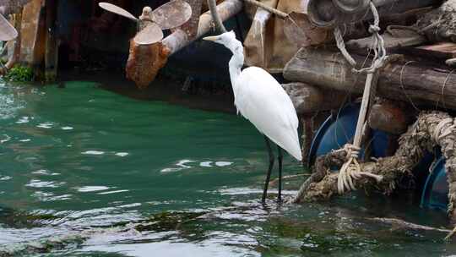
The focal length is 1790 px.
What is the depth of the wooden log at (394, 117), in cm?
1484.4
